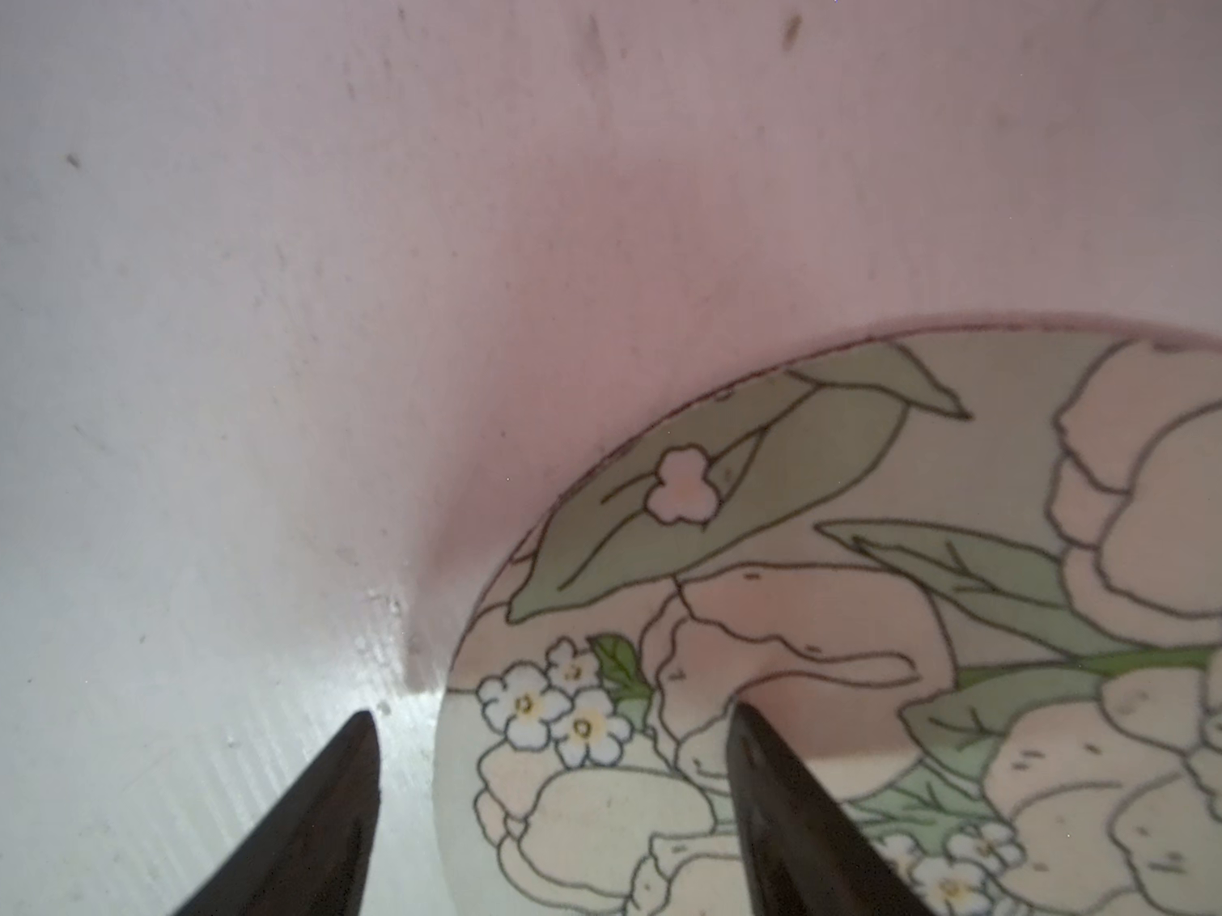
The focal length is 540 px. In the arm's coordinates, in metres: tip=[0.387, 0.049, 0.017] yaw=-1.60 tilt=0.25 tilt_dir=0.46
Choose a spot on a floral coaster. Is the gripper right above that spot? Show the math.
Floral coaster: pixel (1007, 549)
Where the gripper would land: (565, 715)
Gap right in the picture ≈ 0.067 m
Gap up in the picture ≈ 0.035 m
Picture right, in the arm's axes = (cos(yaw), sin(yaw)) = (cos(-1.60), sin(-1.60)) = (-0.029, -1.000)
Picture up, in the arm's axes = (-sin(yaw), cos(yaw)) = (1.000, -0.029)
Move = gap right · picture right + gap up · picture up = 0.067 · (-0.029, -1.000) + 0.035 · (1.000, -0.029) = (0.033, -0.068) m
Goal = tip + move = (0.387, 0.049) + (0.033, -0.068) = (0.420, -0.019) m
Distance to move = √(0.033² + (-0.068)²) = 0.076 m
Lined up (within 0.02 m)? 0.076 ≥ 0.02, so no
